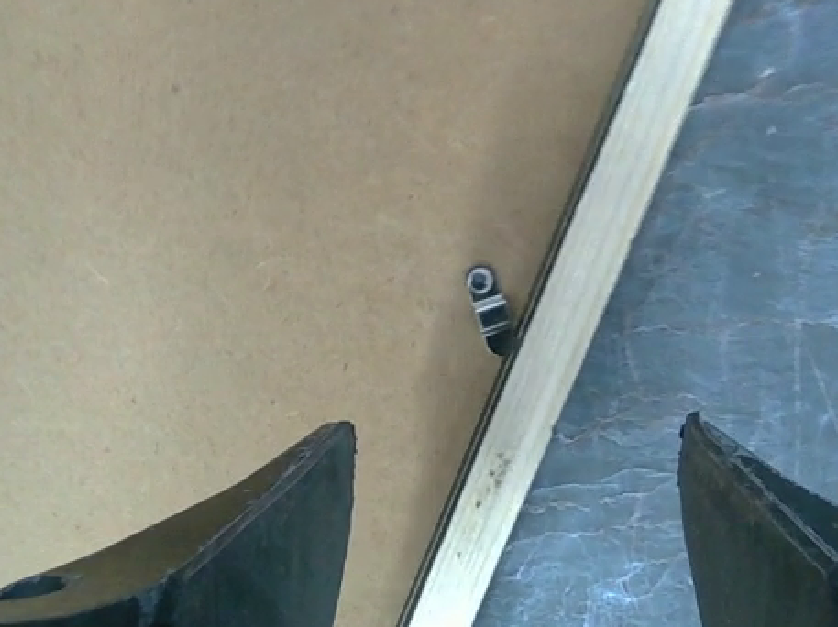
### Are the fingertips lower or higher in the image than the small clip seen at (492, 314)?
lower

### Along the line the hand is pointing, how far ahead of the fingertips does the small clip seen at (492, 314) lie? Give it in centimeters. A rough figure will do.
~5 cm

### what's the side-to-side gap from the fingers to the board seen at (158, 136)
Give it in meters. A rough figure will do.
0.08 m left

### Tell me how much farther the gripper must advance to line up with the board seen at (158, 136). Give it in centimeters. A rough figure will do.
~7 cm

